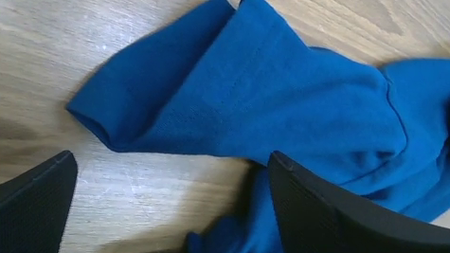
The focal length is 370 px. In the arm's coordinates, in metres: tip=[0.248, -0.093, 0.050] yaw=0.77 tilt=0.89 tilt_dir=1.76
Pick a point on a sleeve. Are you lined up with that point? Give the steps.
Sleeve: pixel (164, 89)
Going straight down, the gripper lands at: (155, 152)
Error right in the image ≈ 0.014 m
Error up in the image ≈ 0.025 m
Image right, in the arm's axes = (cos(yaw), sin(yaw)) = (cos(0.77), sin(0.77)) = (0.718, 0.696)
Image up, in the arm's axes = (-sin(yaw), cos(yaw)) = (-0.696, 0.718)
Move = error right * image right + error up * image up = 0.014 * (0.718, 0.696) + 0.025 * (-0.696, 0.718) = (-0.007, 0.028) m
Goal = tip + move = (0.248, -0.093) + (-0.007, 0.028) = (0.241, -0.065) m
Length of the move = sqrt((-0.007)^2 + 0.028^2) = 0.029 m
Lined up (within 0.02 m)? 0.029 >= 0.02, so no
